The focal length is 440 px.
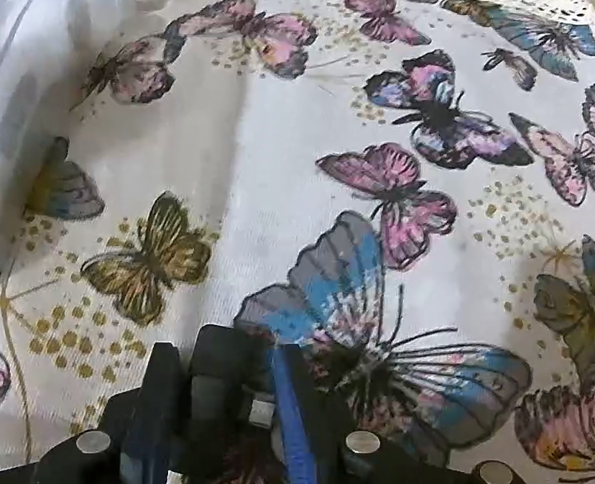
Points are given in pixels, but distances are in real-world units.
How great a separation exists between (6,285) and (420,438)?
0.139 m

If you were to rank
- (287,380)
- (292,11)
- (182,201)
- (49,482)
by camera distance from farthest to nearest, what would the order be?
(292,11) → (182,201) → (287,380) → (49,482)

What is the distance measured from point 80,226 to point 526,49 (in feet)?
0.860

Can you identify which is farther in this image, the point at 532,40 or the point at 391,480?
the point at 532,40

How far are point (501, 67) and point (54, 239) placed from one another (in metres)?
0.234

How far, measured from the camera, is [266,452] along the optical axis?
0.112m

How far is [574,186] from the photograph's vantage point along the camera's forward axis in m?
0.178

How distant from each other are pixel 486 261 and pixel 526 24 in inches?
7.55

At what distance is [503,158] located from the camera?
0.180 m

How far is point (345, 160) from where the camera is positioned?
0.169m

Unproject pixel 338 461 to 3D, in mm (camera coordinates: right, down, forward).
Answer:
(9, 41, 76)

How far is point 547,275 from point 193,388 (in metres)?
0.133

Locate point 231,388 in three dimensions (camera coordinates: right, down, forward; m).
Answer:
(-0.016, 0.037, 0.108)

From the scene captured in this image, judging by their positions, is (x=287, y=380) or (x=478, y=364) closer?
(x=287, y=380)

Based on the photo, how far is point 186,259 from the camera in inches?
5.48

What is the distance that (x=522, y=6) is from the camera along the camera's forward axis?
244 millimetres

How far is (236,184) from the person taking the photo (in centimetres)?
15.7

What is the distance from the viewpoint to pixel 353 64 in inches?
7.93

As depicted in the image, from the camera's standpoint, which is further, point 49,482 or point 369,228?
point 369,228

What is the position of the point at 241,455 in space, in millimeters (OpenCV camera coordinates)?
(-14, 58, 110)

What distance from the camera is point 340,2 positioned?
0.745 feet

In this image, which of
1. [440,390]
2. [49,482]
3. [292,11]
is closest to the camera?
[49,482]

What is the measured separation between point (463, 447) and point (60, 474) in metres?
0.106
